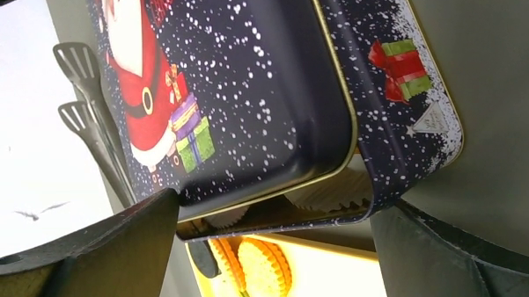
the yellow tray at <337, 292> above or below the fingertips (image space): below
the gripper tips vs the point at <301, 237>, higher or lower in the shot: higher
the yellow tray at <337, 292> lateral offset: right by 35 millimeters
